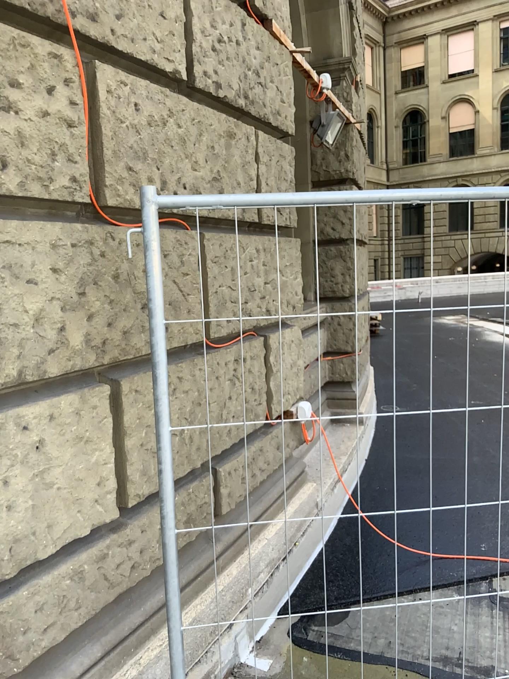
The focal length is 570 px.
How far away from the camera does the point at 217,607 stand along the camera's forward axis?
2324mm

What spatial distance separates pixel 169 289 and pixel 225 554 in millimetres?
1223

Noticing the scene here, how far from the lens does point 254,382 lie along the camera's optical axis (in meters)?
2.81

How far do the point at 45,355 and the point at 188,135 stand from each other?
1106 millimetres

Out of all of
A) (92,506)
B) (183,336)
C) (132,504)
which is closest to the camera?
(92,506)

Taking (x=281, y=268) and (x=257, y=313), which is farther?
(x=281, y=268)

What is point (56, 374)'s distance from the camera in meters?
1.66

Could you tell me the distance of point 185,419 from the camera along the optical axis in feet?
7.35

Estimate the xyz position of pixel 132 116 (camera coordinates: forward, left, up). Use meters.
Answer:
(1.92, 0.42, 0.75)

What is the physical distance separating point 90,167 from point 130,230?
25 cm

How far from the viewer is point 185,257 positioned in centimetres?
226

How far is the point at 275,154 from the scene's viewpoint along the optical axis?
306cm

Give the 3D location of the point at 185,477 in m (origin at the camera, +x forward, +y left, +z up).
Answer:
(2.26, 0.28, -0.56)

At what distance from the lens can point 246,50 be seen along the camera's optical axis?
8.81 ft

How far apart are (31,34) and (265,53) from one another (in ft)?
5.25

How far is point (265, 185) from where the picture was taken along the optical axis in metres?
2.94

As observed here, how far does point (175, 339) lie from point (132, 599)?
3.14 feet

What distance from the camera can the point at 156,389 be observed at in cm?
151

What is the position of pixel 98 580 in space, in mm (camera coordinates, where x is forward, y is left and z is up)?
(1814, 503, -777)

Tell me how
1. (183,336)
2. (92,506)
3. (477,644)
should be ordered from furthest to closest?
(477,644) > (183,336) > (92,506)

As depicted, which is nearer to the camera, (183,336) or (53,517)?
(53,517)

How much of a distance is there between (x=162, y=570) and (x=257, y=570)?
0.72 m

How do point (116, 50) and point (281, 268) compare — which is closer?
point (116, 50)
